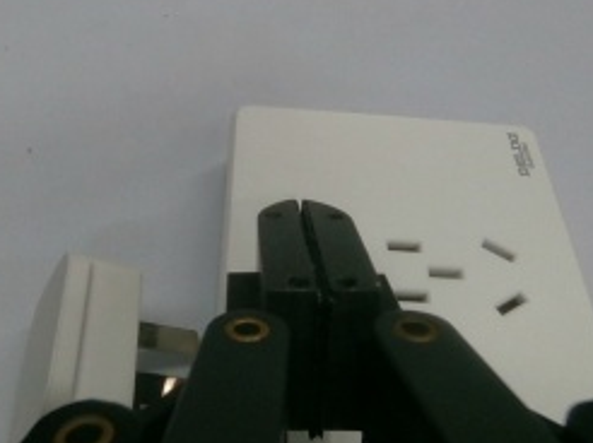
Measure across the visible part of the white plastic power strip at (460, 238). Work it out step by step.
True size ≈ 9.4 cm
Edges: (234, 136), (587, 296)
Apparent size = √((587 − 234)² + (296 − 136)²) = 388 px
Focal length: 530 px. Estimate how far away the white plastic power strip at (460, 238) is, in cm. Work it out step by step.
Distance = focal length × true size / apparent size = 530 × 9.4 / 388 = 12.8 cm
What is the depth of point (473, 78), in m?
0.193
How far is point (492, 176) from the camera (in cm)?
13.7
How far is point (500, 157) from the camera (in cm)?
14.0
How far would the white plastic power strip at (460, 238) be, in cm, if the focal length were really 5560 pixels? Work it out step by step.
Distance = focal length × true size / apparent size = 5560 × 9.4 / 388 = 134.7 cm
